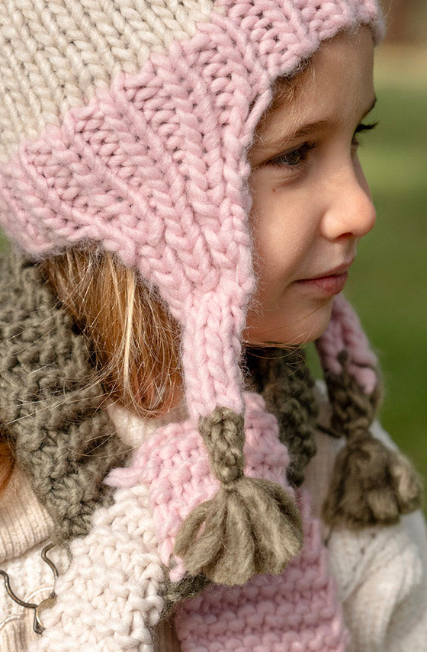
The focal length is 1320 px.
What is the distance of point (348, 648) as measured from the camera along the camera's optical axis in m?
1.64

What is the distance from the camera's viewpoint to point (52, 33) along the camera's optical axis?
1.42 metres

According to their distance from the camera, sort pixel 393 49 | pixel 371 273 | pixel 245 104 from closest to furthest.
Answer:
pixel 245 104
pixel 371 273
pixel 393 49

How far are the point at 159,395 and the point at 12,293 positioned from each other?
0.21 metres

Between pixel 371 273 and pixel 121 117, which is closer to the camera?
pixel 121 117

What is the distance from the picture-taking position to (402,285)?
6.19m

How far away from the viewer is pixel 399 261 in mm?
6627

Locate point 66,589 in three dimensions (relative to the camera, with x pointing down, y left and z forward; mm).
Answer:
(281, 157, 1399)

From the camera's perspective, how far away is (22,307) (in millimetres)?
1513

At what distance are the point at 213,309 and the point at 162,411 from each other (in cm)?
20

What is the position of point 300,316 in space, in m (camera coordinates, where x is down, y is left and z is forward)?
(-0.01, -0.10, 1.52)

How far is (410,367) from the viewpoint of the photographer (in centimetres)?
491

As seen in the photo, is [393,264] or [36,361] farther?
[393,264]

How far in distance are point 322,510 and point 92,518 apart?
0.36 metres

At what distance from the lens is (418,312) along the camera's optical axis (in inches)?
223

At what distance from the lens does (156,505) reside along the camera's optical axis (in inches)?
54.6

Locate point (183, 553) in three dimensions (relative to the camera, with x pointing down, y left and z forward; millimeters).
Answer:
(228, 30, 1319)

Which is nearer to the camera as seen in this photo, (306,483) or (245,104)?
(245,104)

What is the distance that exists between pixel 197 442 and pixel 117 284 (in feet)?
0.71

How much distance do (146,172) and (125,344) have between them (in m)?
0.20

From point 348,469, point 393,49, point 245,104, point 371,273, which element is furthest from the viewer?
point 393,49

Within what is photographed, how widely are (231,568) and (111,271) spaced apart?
39cm

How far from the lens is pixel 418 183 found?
8.35m
